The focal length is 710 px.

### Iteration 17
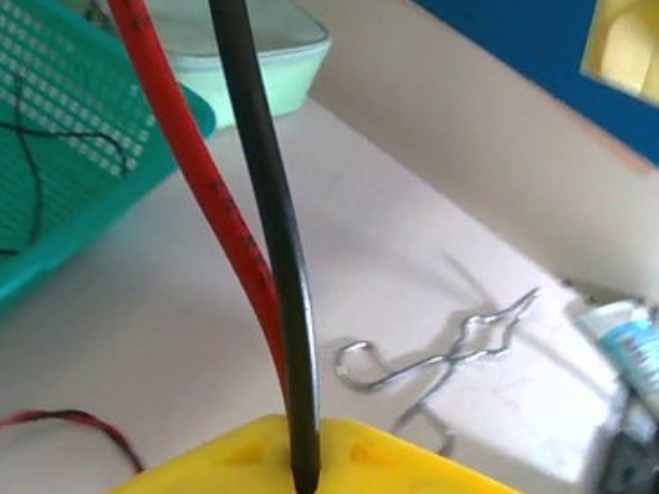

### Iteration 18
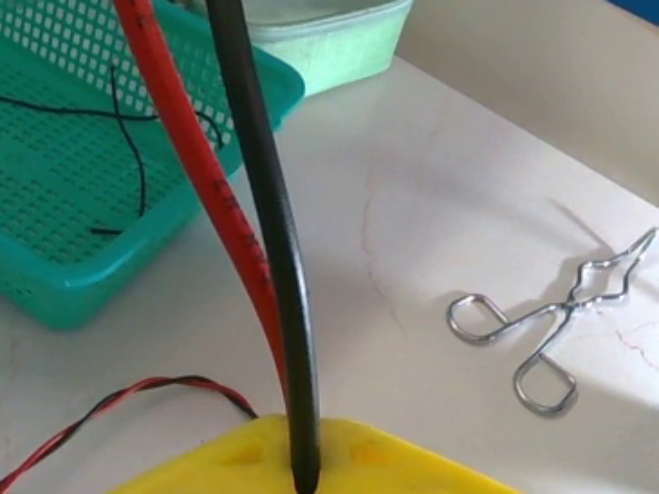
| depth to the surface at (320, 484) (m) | 0.077 |
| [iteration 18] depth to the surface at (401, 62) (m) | 0.769 |
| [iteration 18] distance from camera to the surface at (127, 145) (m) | 0.570 |
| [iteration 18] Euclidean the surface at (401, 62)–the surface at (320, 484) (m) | 0.732 |
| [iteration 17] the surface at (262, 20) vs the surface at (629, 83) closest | surface at (629, 83) |
